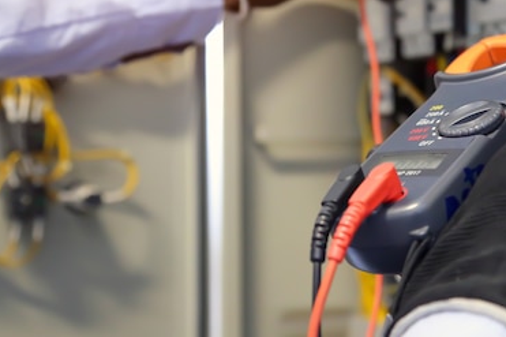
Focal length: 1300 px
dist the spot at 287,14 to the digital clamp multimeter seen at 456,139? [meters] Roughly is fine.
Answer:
0.6
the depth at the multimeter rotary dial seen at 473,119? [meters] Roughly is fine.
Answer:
0.8
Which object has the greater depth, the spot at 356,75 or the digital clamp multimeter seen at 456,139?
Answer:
spot at 356,75
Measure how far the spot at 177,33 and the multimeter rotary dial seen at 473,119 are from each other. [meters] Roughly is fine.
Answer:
0.4
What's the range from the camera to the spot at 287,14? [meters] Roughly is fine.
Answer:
1.4
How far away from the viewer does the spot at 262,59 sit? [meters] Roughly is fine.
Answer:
1.3
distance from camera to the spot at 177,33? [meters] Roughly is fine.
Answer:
1.2
